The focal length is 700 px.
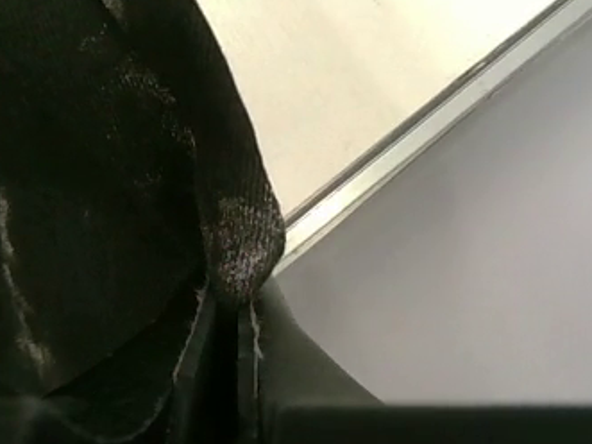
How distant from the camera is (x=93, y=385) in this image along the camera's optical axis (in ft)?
0.272

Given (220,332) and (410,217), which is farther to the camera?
(410,217)

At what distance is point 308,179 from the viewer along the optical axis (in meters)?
0.280

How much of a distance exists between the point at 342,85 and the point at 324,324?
98 mm

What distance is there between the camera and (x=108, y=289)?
197 millimetres

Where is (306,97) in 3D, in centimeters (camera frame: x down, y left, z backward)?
(-4.8, -0.4, -26.8)

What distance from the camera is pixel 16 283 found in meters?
0.205

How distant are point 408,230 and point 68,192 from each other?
0.488 feet

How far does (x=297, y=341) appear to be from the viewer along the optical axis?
10.2 cm

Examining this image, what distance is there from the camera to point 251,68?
0.844 feet

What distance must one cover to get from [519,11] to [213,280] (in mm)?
211

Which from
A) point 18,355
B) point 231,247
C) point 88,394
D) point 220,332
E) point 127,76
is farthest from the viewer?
point 18,355

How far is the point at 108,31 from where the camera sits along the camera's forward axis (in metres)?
0.166

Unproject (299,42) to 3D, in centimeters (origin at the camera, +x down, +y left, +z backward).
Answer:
(-6.7, -0.1, -26.0)

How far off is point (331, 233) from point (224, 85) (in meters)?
0.148

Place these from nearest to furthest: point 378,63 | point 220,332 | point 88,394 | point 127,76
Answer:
point 88,394
point 220,332
point 127,76
point 378,63

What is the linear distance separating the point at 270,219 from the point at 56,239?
0.091 metres

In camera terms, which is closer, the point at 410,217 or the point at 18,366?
the point at 18,366

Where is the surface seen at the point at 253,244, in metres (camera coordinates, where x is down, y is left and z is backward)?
(0.004, 0.008, -0.131)

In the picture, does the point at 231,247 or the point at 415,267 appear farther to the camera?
the point at 415,267

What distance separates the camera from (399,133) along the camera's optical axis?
0.287 meters

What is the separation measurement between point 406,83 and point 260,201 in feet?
0.535

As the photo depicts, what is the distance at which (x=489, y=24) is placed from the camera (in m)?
0.282
